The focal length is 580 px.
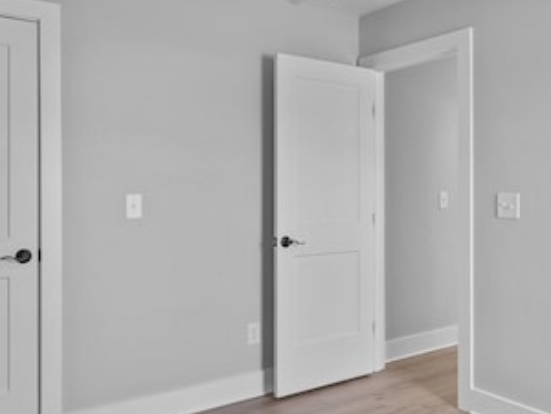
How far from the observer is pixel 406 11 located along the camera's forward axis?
3.65m

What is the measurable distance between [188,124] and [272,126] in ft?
1.83

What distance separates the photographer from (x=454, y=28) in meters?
3.33

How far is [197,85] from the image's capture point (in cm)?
337

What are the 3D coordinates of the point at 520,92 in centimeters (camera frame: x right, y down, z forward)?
(127, -58, 296)

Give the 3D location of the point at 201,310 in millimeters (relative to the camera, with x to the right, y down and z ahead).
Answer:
(-418, 594, 3360)

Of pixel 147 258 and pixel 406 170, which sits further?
pixel 406 170

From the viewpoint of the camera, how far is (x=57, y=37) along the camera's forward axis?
9.67 ft

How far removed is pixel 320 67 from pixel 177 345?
1.87 meters

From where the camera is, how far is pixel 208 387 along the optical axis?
11.1 feet

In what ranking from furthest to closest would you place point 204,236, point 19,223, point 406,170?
point 406,170 > point 204,236 > point 19,223

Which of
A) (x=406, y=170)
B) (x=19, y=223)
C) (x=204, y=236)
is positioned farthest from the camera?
(x=406, y=170)

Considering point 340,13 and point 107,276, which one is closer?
point 107,276

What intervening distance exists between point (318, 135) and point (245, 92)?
0.52 meters

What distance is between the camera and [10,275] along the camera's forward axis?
282 centimetres

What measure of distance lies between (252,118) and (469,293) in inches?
64.1

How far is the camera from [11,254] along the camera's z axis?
2822 millimetres

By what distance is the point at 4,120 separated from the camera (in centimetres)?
283

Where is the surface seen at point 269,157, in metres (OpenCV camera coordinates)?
(-0.03, -0.30, 3.63)

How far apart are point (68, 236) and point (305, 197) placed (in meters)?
1.38

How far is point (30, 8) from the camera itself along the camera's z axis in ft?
9.50

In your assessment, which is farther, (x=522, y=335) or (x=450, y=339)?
(x=450, y=339)

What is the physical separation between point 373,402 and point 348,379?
0.41 meters
